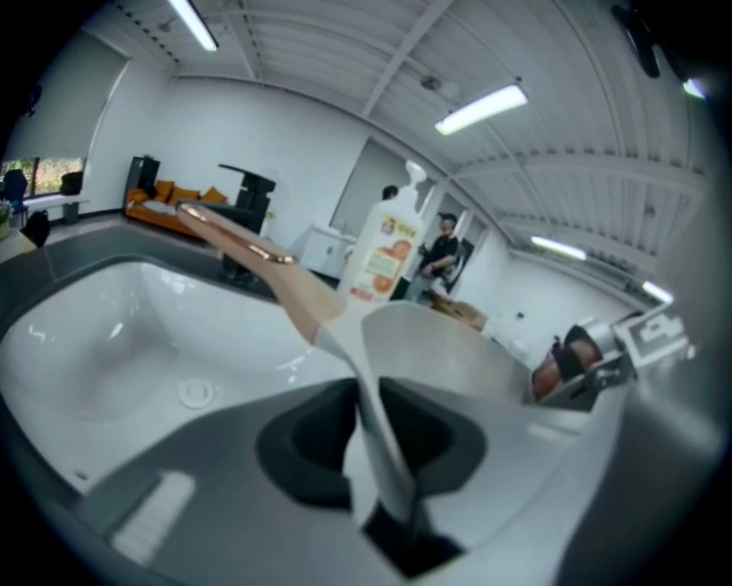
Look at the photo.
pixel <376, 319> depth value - 0.16 m
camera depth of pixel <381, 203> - 0.27 m
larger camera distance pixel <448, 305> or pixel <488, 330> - pixel <488, 330>
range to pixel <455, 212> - 3.09 m
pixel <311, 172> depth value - 2.22 m
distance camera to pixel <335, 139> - 2.10 m
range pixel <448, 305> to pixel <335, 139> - 3.39 m
